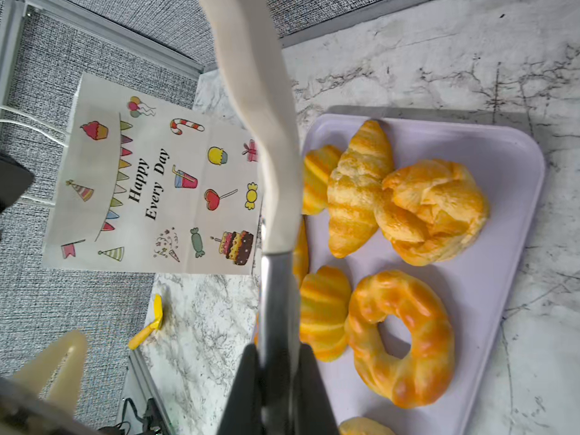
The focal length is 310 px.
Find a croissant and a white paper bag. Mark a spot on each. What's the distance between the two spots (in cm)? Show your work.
Croissant: at (365, 166), depth ≈ 31.3 cm
White paper bag: at (157, 199), depth ≈ 41.0 cm
Gap across the image ≈ 24.9 cm
Depth gap = 41.0 - 31.3 = 9.7 cm
Straight-line distance = √(gap across the image² + depth gap²) = √(24.9² + 9.7²) = 26.7 cm
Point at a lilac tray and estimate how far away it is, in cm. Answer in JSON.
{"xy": [501, 154], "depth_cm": 25.4}
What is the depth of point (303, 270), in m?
0.39
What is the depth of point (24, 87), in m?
0.68
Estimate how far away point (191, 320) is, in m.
0.63
